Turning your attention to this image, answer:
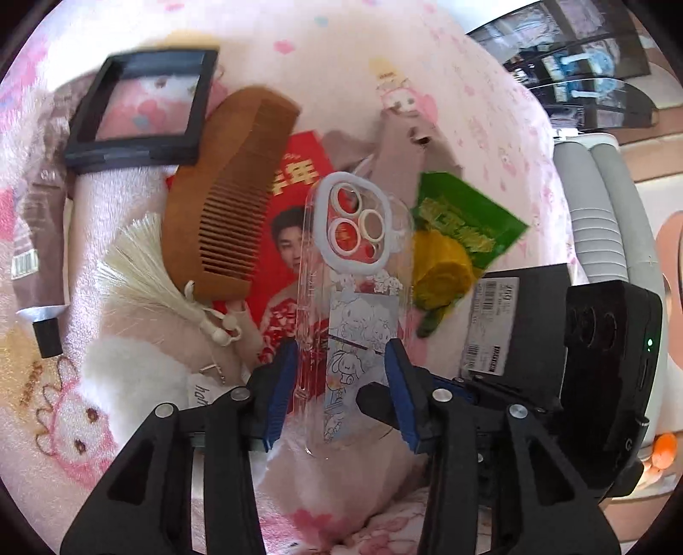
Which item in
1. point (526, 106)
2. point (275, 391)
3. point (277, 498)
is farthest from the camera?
point (526, 106)

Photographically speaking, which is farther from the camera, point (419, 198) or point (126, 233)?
point (419, 198)

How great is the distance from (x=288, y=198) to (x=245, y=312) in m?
0.061

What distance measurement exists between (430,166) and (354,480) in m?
0.236

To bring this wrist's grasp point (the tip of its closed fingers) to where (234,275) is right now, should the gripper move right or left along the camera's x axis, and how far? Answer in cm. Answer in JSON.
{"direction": "left", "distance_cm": 4.8}

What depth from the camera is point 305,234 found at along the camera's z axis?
0.126 metres

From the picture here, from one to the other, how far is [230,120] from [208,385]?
13.1 cm

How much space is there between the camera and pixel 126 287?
0.270ft

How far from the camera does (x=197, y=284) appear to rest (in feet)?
0.338

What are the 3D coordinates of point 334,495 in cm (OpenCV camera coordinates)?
(-0.3, 14.0, 12.8)

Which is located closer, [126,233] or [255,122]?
[126,233]

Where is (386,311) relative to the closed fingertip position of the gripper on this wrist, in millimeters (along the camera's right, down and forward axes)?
(25, -18, 5)

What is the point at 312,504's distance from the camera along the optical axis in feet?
0.390

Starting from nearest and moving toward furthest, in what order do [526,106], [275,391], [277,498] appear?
1. [275,391]
2. [277,498]
3. [526,106]

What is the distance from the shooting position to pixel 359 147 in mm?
163

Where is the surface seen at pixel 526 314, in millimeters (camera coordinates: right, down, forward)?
(181, 34, 207)

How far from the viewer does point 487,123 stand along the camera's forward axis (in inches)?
15.26

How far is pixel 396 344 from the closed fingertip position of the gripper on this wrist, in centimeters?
3.5

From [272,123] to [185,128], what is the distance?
0.049 meters

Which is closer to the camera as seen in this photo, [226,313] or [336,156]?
[226,313]

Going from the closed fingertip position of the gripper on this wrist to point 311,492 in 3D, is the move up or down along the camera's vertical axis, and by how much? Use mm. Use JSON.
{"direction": "down", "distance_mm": 95}

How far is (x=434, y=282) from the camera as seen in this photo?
0.189 m

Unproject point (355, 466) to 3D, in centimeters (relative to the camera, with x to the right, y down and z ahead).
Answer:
(1.0, 12.2, 14.0)

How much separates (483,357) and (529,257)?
308 mm

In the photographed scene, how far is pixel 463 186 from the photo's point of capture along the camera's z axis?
179 millimetres

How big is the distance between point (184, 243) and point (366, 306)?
9.1 cm

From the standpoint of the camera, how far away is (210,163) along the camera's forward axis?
106 millimetres
